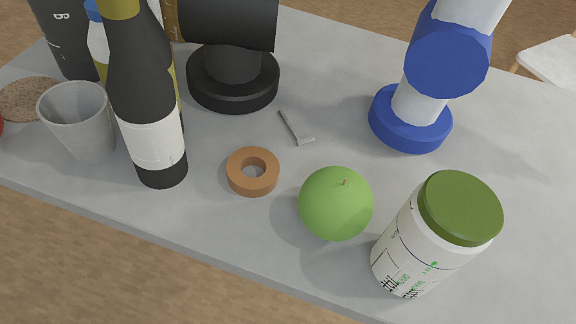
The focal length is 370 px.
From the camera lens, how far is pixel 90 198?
0.42m

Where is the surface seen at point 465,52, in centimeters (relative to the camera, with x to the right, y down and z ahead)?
(18.6, -11.5, 38.5)

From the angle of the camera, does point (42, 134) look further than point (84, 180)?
Yes

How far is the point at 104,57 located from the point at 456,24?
386mm

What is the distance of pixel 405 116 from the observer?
495 millimetres

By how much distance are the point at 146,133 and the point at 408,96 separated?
1.054 ft

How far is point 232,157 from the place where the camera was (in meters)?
0.45

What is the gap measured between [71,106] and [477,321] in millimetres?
512

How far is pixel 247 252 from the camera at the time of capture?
0.40 m

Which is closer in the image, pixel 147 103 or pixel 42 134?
pixel 147 103

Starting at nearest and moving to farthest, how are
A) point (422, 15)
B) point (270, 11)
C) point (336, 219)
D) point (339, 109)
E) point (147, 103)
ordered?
1. point (147, 103)
2. point (336, 219)
3. point (270, 11)
4. point (422, 15)
5. point (339, 109)

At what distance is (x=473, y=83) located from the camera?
15.99 inches

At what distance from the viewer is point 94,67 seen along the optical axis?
0.51 meters

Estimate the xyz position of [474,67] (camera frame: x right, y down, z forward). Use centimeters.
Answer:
(19.9, -10.1, 39.3)

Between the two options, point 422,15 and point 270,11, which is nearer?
point 270,11

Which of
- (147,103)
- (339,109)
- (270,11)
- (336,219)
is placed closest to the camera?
(147,103)

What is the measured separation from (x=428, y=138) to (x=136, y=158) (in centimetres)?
36.3

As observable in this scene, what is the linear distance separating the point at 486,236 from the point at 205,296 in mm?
1157

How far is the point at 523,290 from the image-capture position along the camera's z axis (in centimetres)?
41.2

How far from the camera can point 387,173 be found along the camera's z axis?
489 mm

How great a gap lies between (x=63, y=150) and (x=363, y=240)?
381 mm

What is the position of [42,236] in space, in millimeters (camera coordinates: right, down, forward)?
(-888, 271, 1329)

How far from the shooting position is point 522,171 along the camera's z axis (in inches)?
20.43
